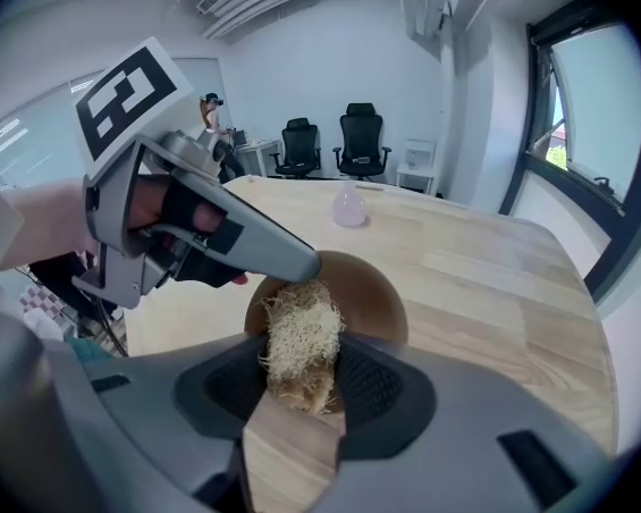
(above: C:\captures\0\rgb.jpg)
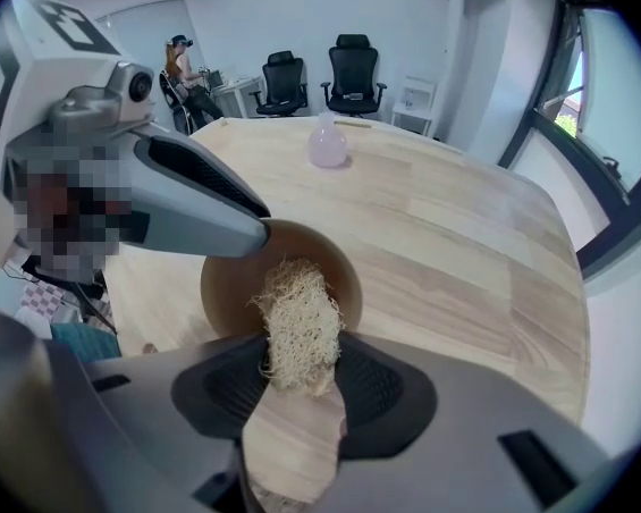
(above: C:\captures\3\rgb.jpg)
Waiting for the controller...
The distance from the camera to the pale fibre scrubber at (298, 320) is 0.105 meters.
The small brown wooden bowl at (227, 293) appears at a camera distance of 0.124 meters.
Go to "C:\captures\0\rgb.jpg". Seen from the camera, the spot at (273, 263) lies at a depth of 0.099 meters.
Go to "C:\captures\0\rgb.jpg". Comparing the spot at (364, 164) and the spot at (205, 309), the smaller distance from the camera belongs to the spot at (205, 309).
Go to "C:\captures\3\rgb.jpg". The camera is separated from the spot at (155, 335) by 0.168 meters.
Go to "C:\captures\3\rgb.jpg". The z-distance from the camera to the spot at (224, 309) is 0.124 meters.
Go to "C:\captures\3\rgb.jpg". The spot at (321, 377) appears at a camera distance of 0.093 meters.
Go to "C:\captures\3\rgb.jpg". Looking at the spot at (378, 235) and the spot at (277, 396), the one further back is the spot at (378, 235).
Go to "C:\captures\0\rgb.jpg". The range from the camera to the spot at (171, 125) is 0.057 meters.
